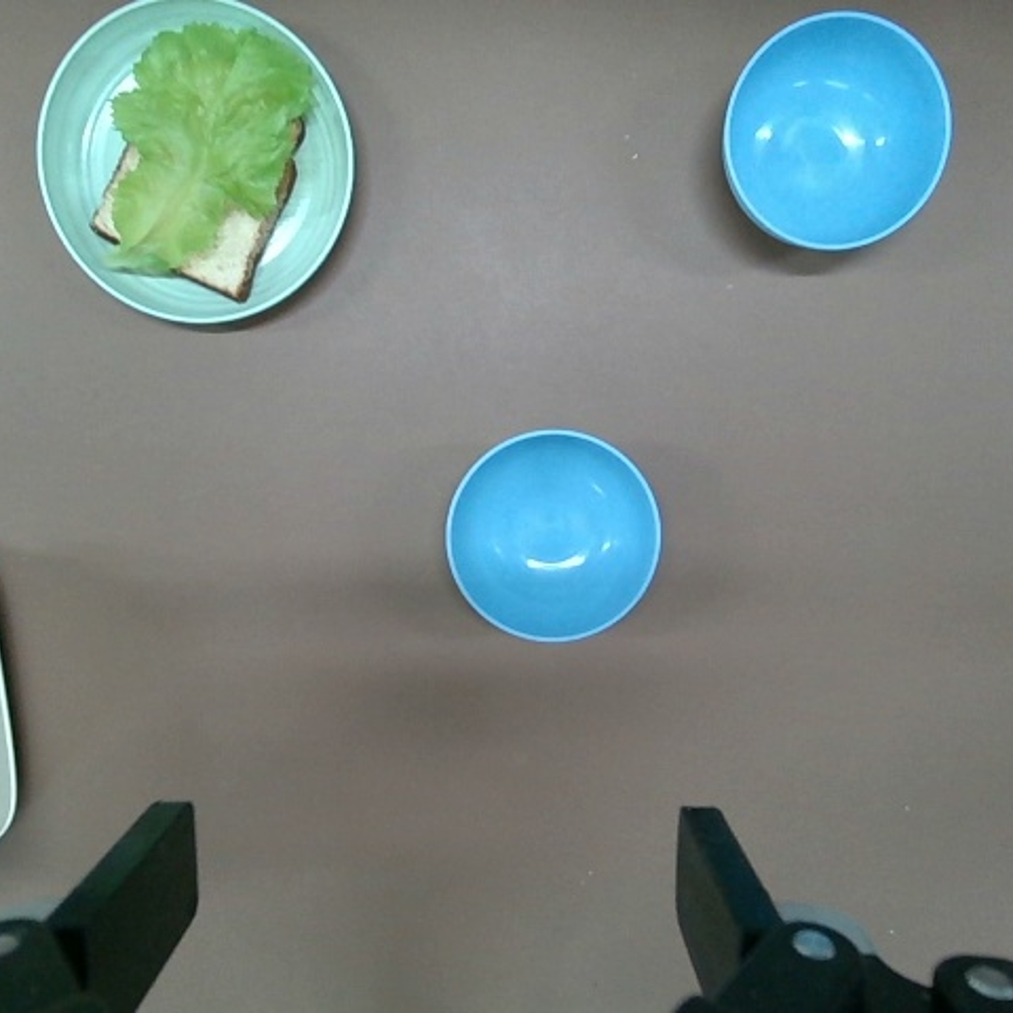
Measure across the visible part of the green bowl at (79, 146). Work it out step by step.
Actual size ≈ 19.8 cm
Edges: (39, 162), (353, 162)
Size in the image = 353 - 39 = 314 px
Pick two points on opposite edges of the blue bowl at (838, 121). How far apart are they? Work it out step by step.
Actual size ≈ 13.0 cm
Edges: (724, 131), (950, 131)
Size in the image = 950 - 724 = 226 px
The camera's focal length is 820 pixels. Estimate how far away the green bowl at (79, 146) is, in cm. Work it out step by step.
Depth = focal length × actual size / size in the image = 820 × 19.8 / 314 = 51.7 cm
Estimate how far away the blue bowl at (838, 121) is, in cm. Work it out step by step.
Depth = focal length × actual size / size in the image = 820 × 13.0 / 226 = 47.2 cm
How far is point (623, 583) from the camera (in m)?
0.525
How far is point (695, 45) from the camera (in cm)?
52.1
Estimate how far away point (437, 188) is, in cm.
53.4
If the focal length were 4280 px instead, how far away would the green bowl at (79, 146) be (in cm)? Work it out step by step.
Depth = focal length × actual size / size in the image = 4280 × 19.8 / 314 = 269.9 cm
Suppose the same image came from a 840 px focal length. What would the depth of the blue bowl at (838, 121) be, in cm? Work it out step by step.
Depth = focal length × actual size / size in the image = 840 × 13.0 / 226 = 48.3 cm
